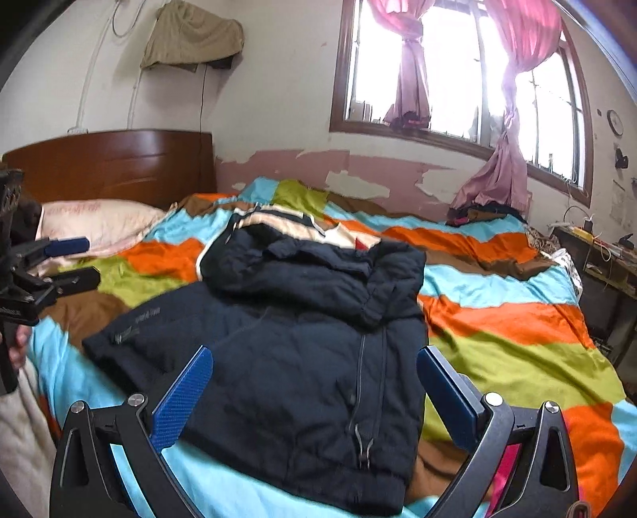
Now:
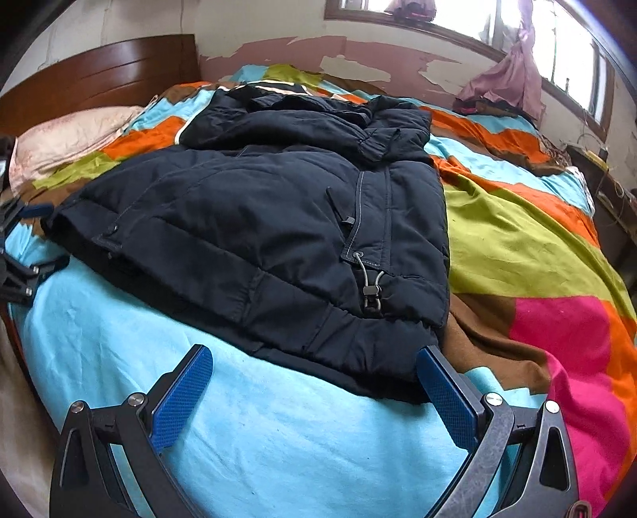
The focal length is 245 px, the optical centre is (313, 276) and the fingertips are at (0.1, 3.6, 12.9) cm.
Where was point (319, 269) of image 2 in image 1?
[331, 443]
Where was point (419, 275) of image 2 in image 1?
[396, 444]
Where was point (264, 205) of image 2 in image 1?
[294, 403]
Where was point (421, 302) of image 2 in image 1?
[394, 463]
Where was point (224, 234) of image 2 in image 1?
[270, 425]
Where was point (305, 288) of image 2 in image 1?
[323, 459]
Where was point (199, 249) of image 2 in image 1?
[253, 434]
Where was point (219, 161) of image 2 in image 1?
[248, 333]
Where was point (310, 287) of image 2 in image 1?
[326, 459]
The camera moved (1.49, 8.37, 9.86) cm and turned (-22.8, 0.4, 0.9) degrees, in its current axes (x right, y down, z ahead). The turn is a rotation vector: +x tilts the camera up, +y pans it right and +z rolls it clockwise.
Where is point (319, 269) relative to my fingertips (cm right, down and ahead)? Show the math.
Match in image 1: (331, 443)
Lens distortion: too large to triangulate
Depth by eye ≈ 15.5 cm
Right of the camera = (x - centre x) × depth / focal length = (319 - 313) × 15.5 / 245 = 0.4 cm
Down from the camera = (y - centre y) × depth / focal length = (269 - 276) × 15.5 / 245 = -0.4 cm
Offset = (right, down, depth) - fingertips = (0.4, -0.4, 15.5) - (0.1, 3.6, 12.9) = (0.3, -4.0, 2.6) cm
Between the fingers? no
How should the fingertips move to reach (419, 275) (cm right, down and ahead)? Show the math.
Match in image 1: (396, 444)
Lens distortion: too large to triangulate
Depth by eye ≈ 16.1 cm
Right of the camera ≈ 7.4 cm
Down from the camera ≈ 0.0 cm
Offset = (right, down, depth) - fingertips = (7.4, 0.0, 16.1) - (0.1, 3.6, 12.9) = (7.3, -3.6, 3.2) cm
Between the fingers? no
